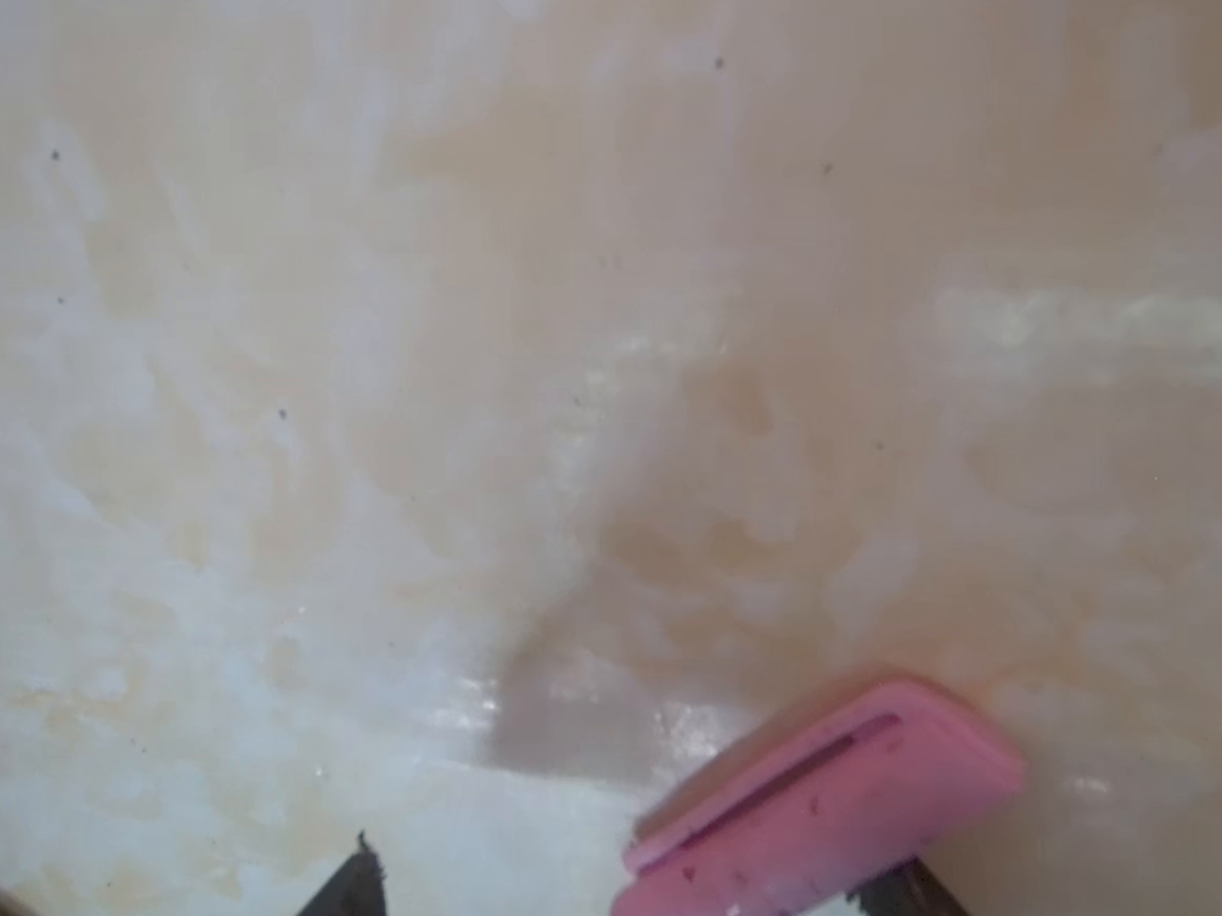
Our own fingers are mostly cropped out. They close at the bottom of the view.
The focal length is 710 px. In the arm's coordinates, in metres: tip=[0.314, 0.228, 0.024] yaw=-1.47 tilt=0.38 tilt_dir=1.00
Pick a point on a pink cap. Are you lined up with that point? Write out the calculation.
Pink cap: pixel (816, 831)
Where the gripper would land: (641, 824)
Error right in the image ≈ 0.025 m
Error up in the image ≈ 0.010 m
Image right, in the arm's axes = (cos(yaw), sin(yaw)) = (cos(-1.47), sin(-1.47)) = (0.101, -0.995)
Image up, in the arm's axes = (-sin(yaw), cos(yaw)) = (0.995, 0.101)
Move = error right · image right + error up · image up = 0.025 · (0.101, -0.995) + 0.010 · (0.995, 0.101) = (0.012, -0.024) m
Goal = tip + move = (0.314, 0.228) + (0.012, -0.024) = (0.326, 0.204) m
Distance to move = √(0.012² + (-0.024)²) = 0.027 m
Lined up (within 0.02 m)? 0.027 ≥ 0.02, so no
